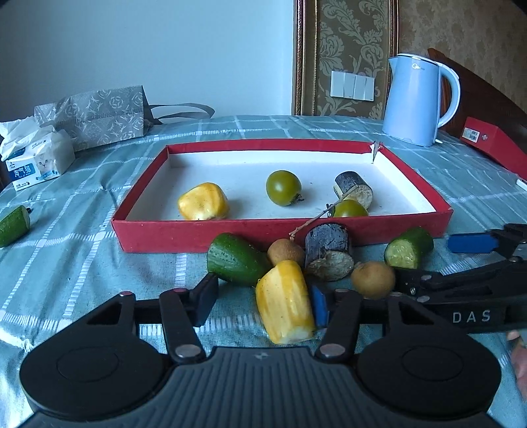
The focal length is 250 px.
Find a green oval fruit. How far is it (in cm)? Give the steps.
Position in the image: (282, 186)
Edge pixels: (282, 170), (284, 206)
Size in pixels = sqrt((284 - 282)^2 + (206 - 170)^2) = 36 px
True size ≈ 3.6 cm
Distance = focal length * true size / size in pixels = 250 * 3.6 / 36 = 25.0 cm
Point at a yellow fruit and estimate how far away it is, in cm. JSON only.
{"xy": [206, 201], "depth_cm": 21.3}
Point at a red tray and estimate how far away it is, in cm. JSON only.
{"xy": [147, 223], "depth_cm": 17.6}
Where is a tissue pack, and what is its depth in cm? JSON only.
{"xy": [52, 164], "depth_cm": 31.6}
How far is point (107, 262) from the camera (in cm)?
18.1
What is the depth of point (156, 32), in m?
0.548
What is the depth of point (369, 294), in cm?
14.6
